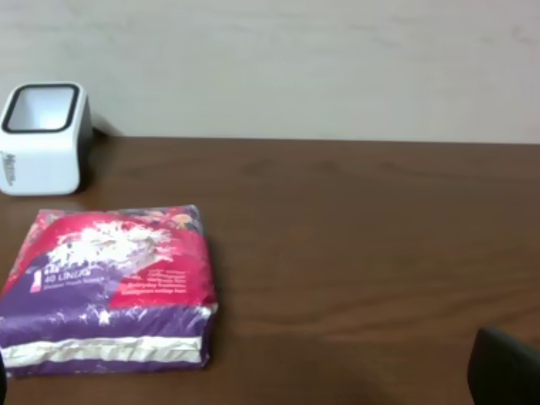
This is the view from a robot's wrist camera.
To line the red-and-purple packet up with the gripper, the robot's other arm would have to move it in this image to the right.
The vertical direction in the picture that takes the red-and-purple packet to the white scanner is up.
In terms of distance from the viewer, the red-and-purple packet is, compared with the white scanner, closer.
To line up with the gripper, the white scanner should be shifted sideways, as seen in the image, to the right.
